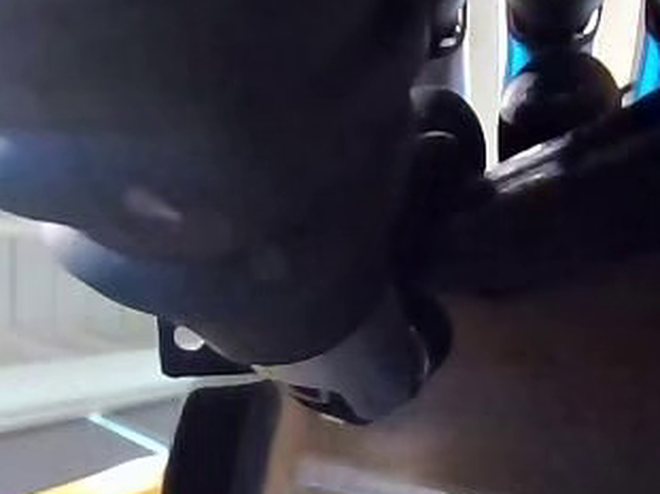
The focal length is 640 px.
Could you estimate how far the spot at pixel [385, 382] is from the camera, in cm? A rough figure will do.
The depth is 10 cm.
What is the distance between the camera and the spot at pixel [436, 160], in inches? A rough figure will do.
4 in.
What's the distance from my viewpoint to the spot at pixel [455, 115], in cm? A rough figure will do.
Somewhere near 10 cm.
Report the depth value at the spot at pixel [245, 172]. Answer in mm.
59 mm or so.
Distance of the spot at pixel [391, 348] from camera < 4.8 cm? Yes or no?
No
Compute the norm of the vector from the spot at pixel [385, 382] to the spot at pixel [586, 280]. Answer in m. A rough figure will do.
Close to 0.03 m.
